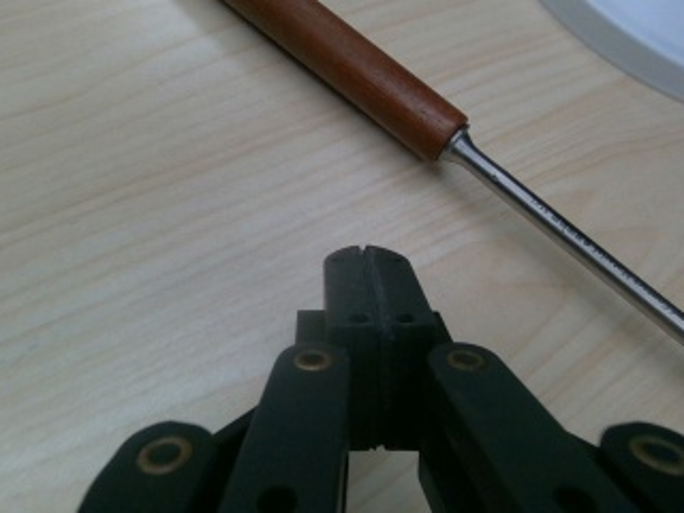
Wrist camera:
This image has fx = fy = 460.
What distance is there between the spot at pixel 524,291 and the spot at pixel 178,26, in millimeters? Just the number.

140

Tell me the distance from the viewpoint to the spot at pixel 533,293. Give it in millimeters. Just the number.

139

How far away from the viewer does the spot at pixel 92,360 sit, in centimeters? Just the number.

11.0

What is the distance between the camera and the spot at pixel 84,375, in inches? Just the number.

4.3

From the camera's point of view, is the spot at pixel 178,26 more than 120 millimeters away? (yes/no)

Yes.

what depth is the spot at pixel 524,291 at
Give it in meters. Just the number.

0.138

